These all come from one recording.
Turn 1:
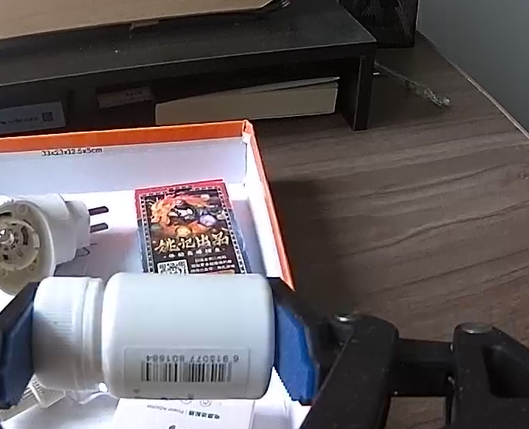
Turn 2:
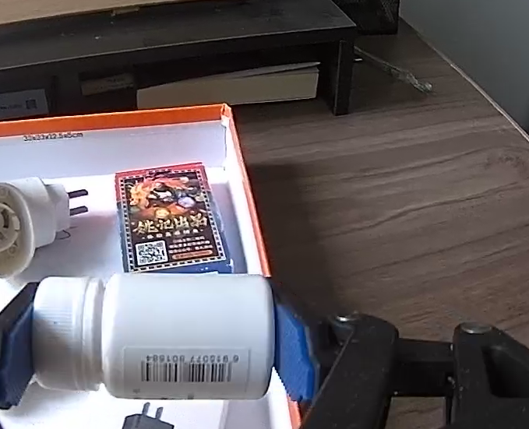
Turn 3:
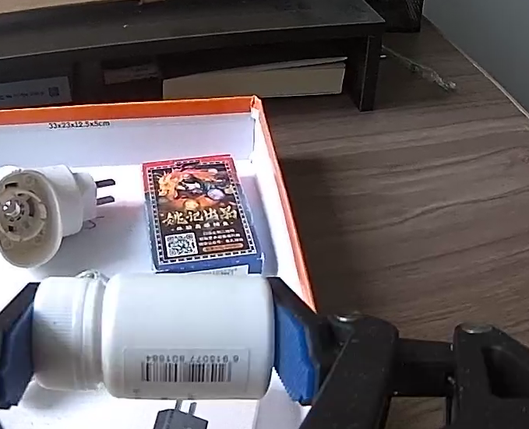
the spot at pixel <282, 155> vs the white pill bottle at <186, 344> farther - the spot at pixel <282, 155>
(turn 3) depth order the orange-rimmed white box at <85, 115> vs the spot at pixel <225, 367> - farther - the orange-rimmed white box at <85, 115>
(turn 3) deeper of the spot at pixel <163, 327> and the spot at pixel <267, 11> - the spot at pixel <267, 11>
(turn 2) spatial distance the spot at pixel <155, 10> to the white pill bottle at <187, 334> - 35.4 cm
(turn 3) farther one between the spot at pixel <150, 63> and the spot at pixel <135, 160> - the spot at pixel <150, 63>
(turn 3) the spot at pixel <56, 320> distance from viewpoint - 11.3 cm
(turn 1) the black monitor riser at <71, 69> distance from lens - 36.4 cm
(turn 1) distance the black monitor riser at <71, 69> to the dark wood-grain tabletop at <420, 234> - 25.4 cm
